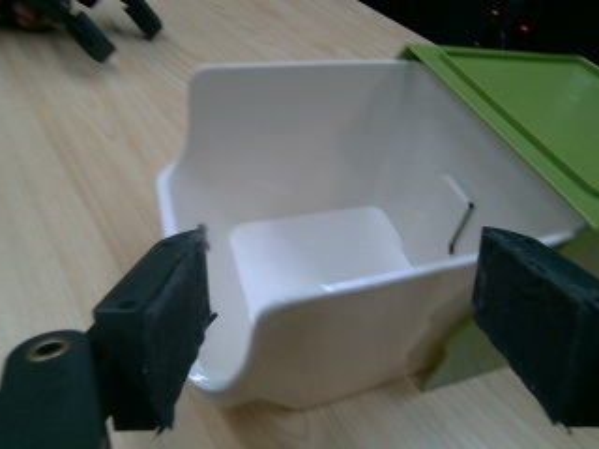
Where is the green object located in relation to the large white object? The green object is next to the white object, on its right-hand side.
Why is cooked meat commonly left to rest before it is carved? Resting helps the meat to retain its juices when it is cut.
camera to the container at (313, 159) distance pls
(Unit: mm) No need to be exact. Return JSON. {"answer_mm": 269}
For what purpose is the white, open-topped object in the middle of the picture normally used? It is normally used for holding or storing small items.
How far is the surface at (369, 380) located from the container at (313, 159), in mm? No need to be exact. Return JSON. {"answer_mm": 140}
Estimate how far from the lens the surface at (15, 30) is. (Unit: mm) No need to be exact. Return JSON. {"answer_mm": 413}
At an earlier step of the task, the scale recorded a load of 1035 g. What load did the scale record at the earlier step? 1035 g
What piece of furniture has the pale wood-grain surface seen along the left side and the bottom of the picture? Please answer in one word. Table
